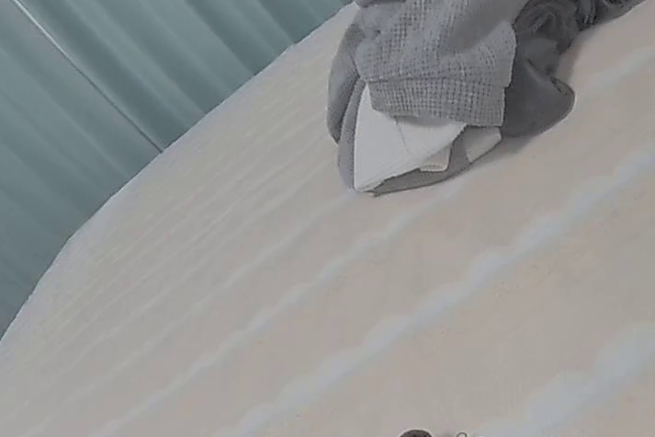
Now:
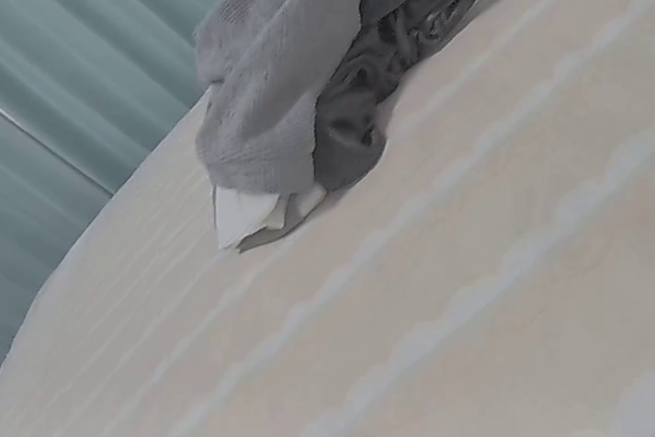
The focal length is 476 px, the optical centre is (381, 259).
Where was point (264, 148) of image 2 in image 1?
[461, 68]
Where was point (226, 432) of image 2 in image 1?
[388, 395]
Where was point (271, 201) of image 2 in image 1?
[451, 133]
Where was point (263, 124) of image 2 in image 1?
[459, 43]
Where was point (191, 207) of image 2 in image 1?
[287, 151]
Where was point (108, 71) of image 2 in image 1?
[176, 24]
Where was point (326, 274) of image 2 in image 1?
[526, 221]
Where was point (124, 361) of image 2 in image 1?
[200, 307]
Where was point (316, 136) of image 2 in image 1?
[514, 69]
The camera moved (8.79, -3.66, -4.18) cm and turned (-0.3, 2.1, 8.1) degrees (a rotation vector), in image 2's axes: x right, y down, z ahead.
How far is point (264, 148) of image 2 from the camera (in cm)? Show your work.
In image 1: (461, 68)
Lens distortion: too large to triangulate
Estimated depth ≈ 27.0 cm
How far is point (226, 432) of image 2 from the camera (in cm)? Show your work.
In image 1: (388, 395)
Lens distortion: too large to triangulate
Estimated depth ≈ 24.2 cm
